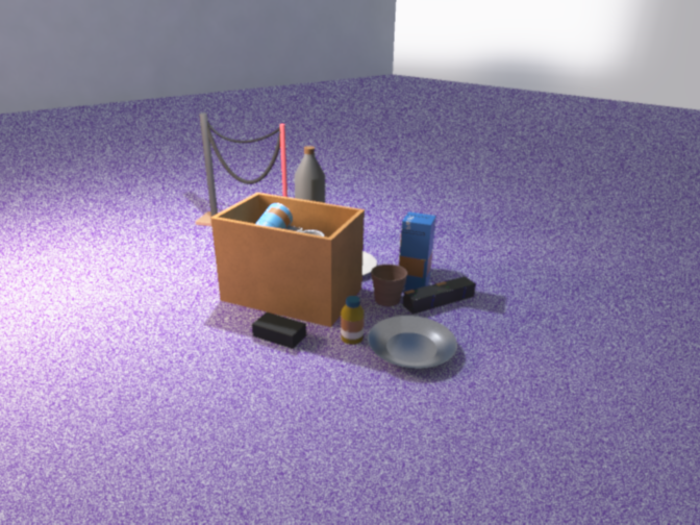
Prompt: Is the block located at [279, 330] more distant from the camera than 0.8 metres?
Response: yes

Prompt: Camera distance of the box located at [439, 295]? No need to be exact. Answer in a sentence.
Response: The camera is 1.21 metres from the box located at [439, 295].

Prompt: For this image, determine the depth of the plate located at [411, 342]. No need to be exact. Tell me briefly.
Response: Roughly 1.09 metres from the viewpoint.

Prompt: Is it the case that the bottle located at [352, 321] lies farther from the camera than the spot at pixel [205, 292]?
Response: no

